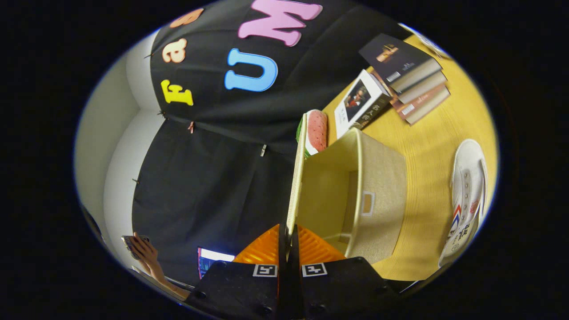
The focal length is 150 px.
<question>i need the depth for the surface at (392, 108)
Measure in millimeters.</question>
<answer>roughly 300 millimeters</answer>
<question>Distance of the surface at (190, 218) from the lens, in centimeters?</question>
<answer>roughly 84.5 centimeters</answer>
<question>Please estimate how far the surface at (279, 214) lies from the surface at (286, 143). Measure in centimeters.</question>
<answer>roughly 64.2 centimeters</answer>
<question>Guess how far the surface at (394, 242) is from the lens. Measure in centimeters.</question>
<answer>roughly 18.7 centimeters</answer>
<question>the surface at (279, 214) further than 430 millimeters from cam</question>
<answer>yes</answer>
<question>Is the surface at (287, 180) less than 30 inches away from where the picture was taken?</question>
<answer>no</answer>
